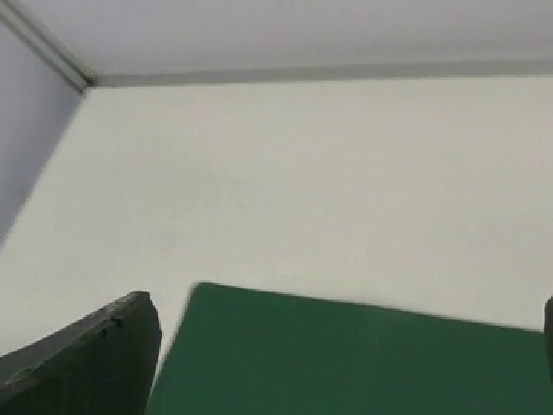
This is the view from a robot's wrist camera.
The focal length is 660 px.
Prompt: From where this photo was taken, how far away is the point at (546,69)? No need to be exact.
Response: ~65 centimeters.

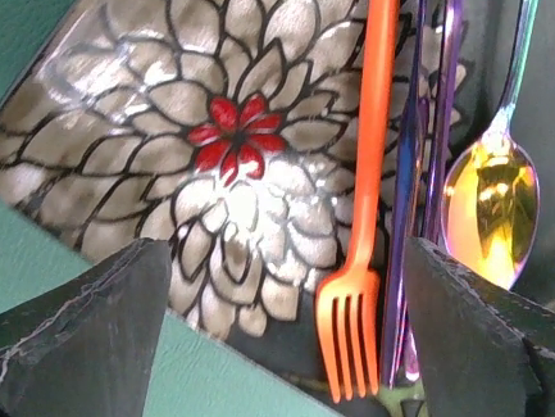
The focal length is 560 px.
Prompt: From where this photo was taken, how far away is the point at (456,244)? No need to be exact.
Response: ~18 centimeters.

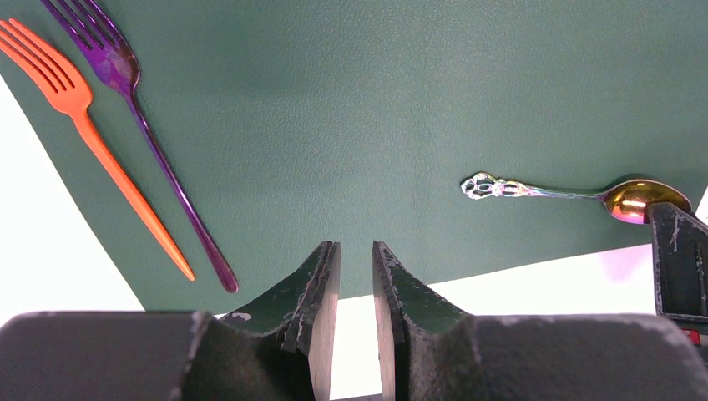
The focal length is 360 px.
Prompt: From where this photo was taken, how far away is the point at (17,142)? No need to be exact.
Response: ~17 centimeters.

